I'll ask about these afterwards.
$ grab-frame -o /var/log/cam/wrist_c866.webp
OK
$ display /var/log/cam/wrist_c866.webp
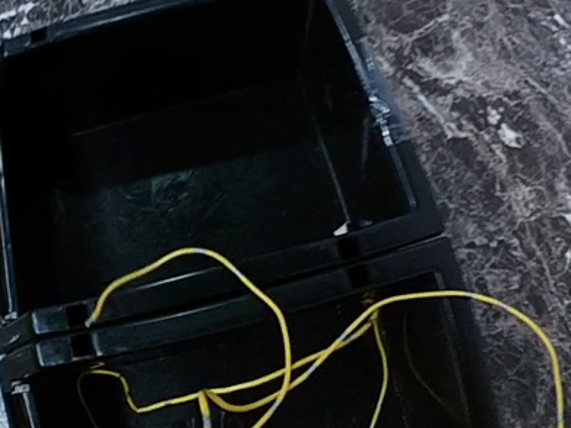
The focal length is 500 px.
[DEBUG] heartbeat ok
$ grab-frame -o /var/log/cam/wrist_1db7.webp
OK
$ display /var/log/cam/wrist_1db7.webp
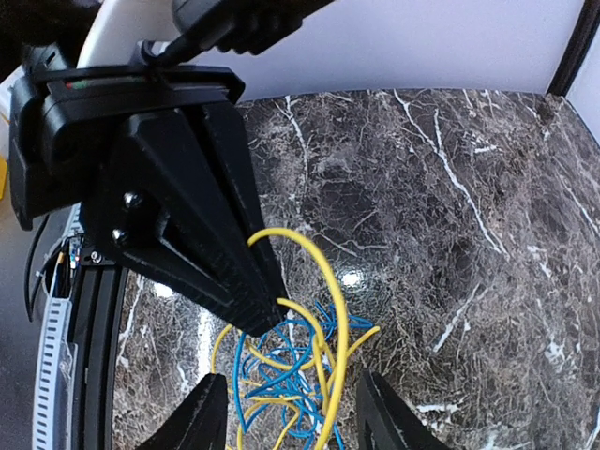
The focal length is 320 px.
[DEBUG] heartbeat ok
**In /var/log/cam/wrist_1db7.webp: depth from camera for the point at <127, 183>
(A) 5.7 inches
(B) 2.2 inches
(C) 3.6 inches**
C

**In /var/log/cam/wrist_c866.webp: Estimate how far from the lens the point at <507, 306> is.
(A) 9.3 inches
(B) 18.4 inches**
A

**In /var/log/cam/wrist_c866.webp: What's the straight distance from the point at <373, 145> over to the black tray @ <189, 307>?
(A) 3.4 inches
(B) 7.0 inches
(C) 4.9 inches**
A

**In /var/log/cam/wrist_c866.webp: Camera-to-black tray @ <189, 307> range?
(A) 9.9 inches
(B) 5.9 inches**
B

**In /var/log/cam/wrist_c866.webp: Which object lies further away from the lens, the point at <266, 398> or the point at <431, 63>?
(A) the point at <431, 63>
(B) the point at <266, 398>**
A

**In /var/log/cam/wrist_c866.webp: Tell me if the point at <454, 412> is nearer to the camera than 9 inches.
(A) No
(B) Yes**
B

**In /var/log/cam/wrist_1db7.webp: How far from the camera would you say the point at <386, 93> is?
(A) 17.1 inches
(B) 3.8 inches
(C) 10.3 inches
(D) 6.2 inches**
A

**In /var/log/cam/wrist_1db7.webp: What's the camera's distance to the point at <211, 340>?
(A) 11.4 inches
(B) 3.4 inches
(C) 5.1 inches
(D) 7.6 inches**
A

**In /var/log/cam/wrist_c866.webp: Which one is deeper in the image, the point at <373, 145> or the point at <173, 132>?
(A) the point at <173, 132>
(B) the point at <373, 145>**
A

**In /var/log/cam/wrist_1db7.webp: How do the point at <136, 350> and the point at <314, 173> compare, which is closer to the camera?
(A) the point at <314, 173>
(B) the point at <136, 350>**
B

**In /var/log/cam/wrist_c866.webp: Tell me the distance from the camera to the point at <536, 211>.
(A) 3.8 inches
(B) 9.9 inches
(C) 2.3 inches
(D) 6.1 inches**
B

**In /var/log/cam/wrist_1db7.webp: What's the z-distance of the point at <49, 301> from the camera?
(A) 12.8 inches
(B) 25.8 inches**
A

